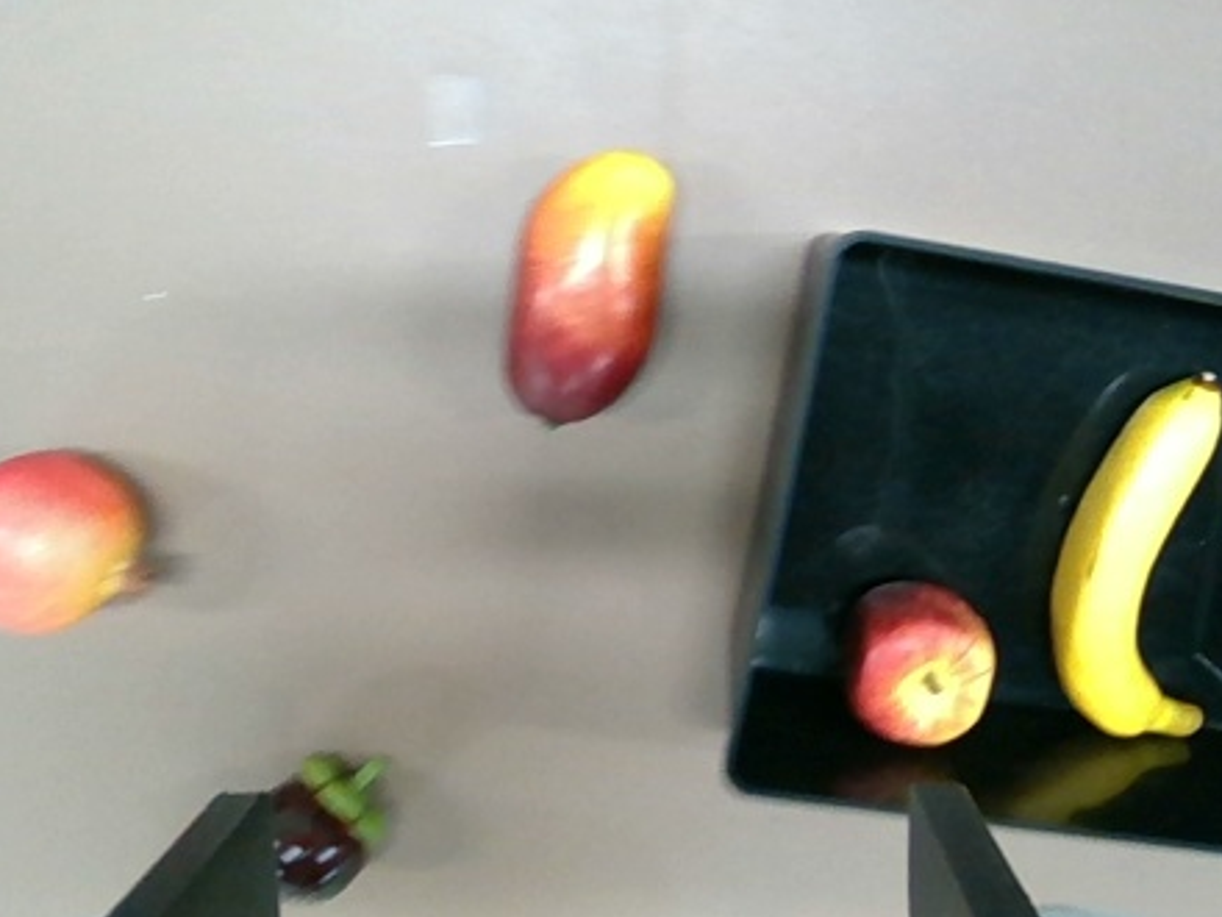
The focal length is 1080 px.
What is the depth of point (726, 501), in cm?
52.6
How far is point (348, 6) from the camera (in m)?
0.462
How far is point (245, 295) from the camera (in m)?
0.491
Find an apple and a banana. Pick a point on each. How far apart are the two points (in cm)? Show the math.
Apple: pixel (920, 662), depth ≈ 48.6 cm
Banana: pixel (1137, 559), depth ≈ 50.3 cm
Difference across the image ≈ 11.5 cm
Depth difference = 50.3 - 48.6 = 1.7 cm
Distance = √(difference across the image² + depth difference²) = √(11.5² + 1.7²) = 11.6 cm
